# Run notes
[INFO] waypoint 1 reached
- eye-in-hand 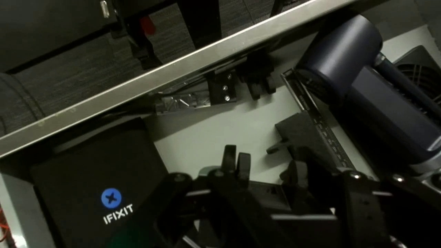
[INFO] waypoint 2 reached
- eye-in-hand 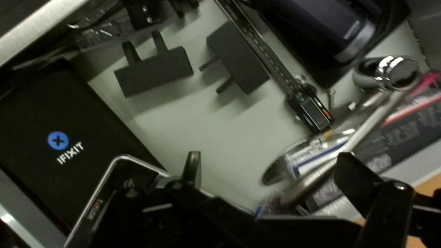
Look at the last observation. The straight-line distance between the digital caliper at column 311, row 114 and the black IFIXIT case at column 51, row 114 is 0.29 meters.
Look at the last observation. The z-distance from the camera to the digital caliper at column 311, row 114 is 0.30 meters.
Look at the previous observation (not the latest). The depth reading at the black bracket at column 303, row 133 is 0.26 meters.
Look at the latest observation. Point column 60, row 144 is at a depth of 0.28 meters.
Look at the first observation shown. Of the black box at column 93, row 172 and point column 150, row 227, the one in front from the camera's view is point column 150, row 227.
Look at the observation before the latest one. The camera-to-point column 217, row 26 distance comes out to 0.62 meters.
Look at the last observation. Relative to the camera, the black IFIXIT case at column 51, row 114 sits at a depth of 0.27 meters.
